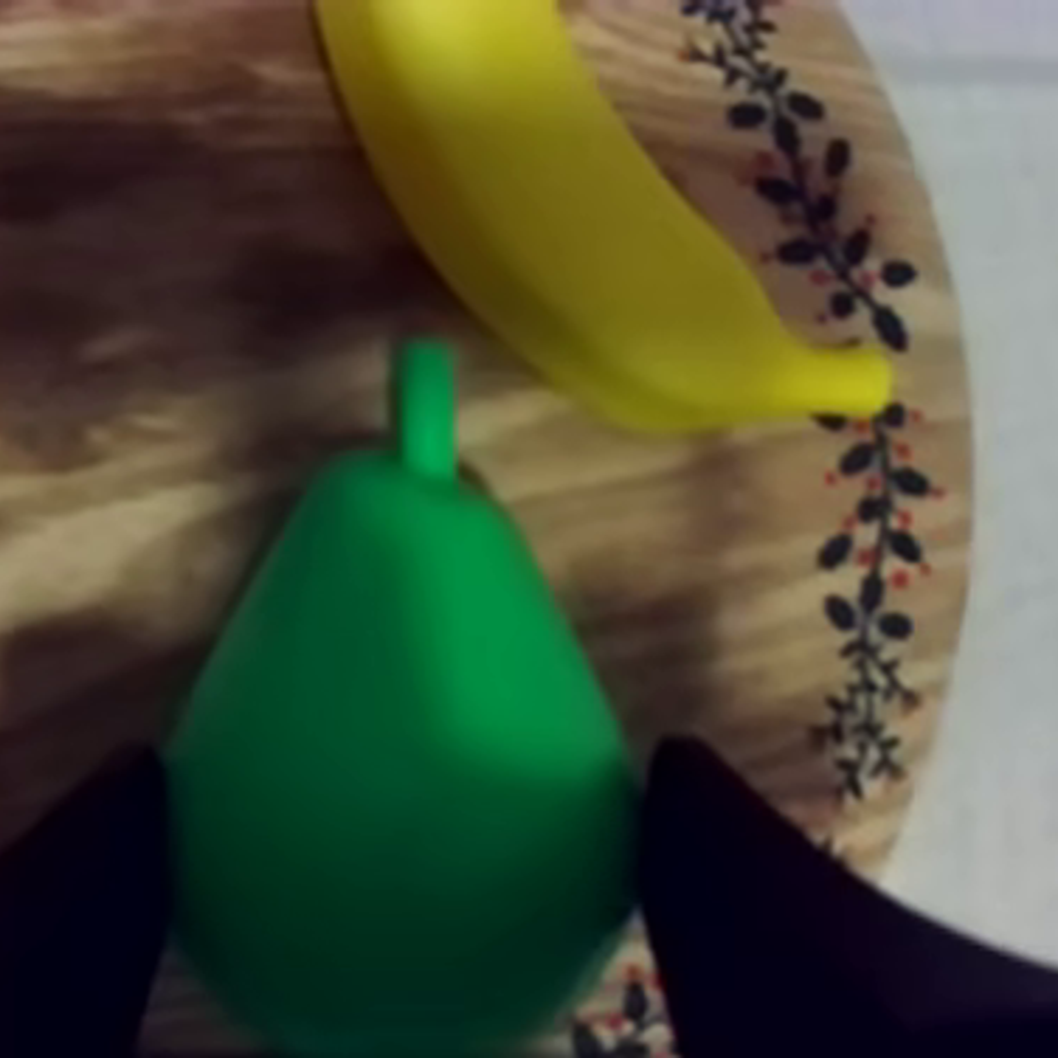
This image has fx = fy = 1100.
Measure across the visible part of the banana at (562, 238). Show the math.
True size: about 3.2 cm
Opposite edges: (479, 316), (650, 157)
Apparent size = sqrt((650 - 479)^2 + (316 - 157)^2) = 233 px
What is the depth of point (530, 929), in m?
0.113
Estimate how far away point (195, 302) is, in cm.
15.4
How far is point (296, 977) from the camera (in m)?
0.113
